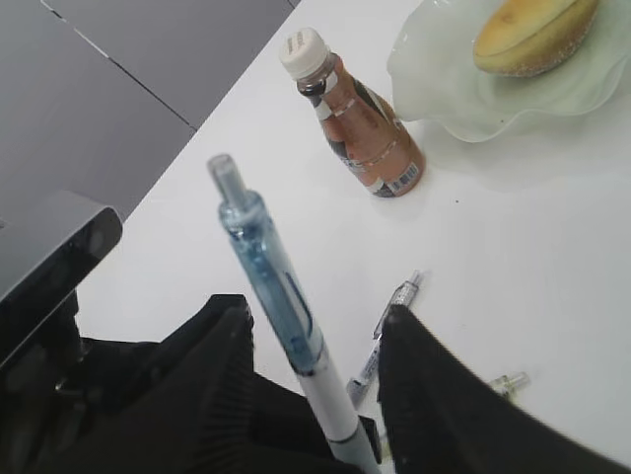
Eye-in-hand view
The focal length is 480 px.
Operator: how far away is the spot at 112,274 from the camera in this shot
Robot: It's about 26.5 inches away.
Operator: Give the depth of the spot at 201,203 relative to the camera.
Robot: 24.5 inches.
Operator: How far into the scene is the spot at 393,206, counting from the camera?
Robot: It's roughly 17.1 inches from the lens.
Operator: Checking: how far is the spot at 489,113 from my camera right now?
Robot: The camera is 16.8 inches from the spot at 489,113.
